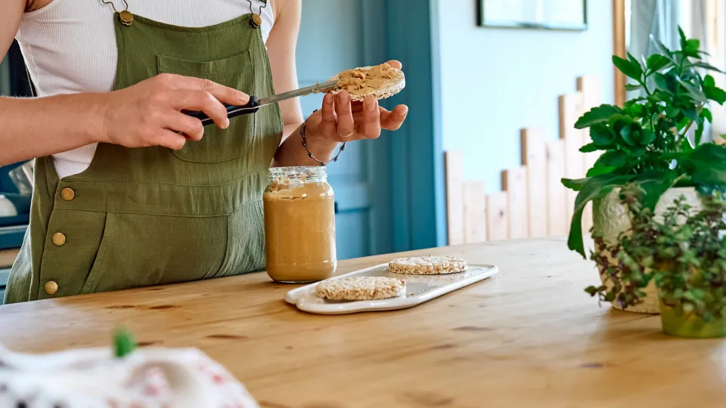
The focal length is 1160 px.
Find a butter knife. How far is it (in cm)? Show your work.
Location: (262, 102)
Endpoints: (184, 112), (337, 82)
Span in the image = √((337 − 184)² + (112 − 82)²) = 156 px
Physical span ≈ 17.9 cm
Depth = focal length × physical span ÷ span in the image = 1160 × 17.9 ÷ 156 = 133.1 cm
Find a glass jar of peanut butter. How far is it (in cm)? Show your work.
Location: (299, 225)
Endpoints: (297, 168), (302, 282)
Span in the image = √((302 − 297)² + (282 − 168)²) = 114 px
Physical span ≈ 12.9 cm
Depth = focal length × physical span ÷ span in the image = 1160 × 12.9 ÷ 114 = 131.3 cm
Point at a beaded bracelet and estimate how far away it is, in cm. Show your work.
Location: (311, 153)
Endpoints: (300, 131), (336, 161)
Span in the image = √((336 − 300)² + (161 − 131)²) = 47 px
Physical span ≈ 6.2 cm
Depth = focal length × physical span ÷ span in the image = 1160 × 6.2 ÷ 47 = 153.0 cm
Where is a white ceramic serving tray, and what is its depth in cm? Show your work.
Location: (409, 300)
Endpoints: (286, 301), (498, 271)
Span in the image = √((498 − 286)² + (301 − 271)²) = 214 px
Physical span ≈ 22.2 cm
Depth = focal length × physical span ÷ span in the image = 1160 × 22.2 ÷ 214 = 120.3 cm
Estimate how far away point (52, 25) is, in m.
1.385
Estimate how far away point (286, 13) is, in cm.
165.2
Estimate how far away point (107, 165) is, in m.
1.395
